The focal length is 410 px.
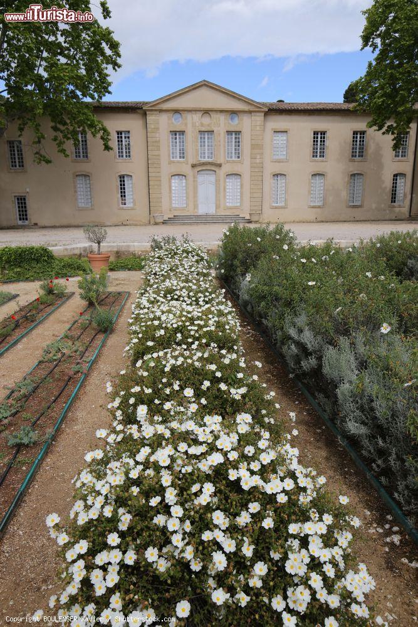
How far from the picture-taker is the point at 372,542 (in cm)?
241

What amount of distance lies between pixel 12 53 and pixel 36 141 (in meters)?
4.34

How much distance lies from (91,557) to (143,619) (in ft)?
1.18

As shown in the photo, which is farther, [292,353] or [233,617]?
[292,353]

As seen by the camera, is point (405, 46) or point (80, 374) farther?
point (405, 46)

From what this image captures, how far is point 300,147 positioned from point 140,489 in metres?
25.5

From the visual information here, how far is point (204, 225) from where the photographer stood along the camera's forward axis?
22.4 m

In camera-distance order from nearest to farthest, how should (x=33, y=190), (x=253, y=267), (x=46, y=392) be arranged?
(x=46, y=392)
(x=253, y=267)
(x=33, y=190)

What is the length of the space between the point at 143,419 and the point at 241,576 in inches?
47.5

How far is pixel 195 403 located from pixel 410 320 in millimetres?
2382

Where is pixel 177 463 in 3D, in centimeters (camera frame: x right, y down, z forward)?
(-17, 78, 211)

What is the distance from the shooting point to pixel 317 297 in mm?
4172

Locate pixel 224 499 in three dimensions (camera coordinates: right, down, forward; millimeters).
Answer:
(79, 938, 2057)

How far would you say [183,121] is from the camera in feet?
75.5

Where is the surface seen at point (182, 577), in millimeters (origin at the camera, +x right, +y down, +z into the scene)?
(-117, 1171, 1811)

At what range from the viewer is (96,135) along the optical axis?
69.0ft

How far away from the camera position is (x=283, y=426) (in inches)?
119

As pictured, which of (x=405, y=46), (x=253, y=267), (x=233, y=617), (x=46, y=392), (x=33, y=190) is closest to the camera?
(x=233, y=617)

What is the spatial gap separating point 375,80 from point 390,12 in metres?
2.69

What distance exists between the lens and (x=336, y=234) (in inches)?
631

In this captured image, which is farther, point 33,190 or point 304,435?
point 33,190

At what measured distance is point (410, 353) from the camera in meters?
3.10

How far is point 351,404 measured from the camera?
299 cm
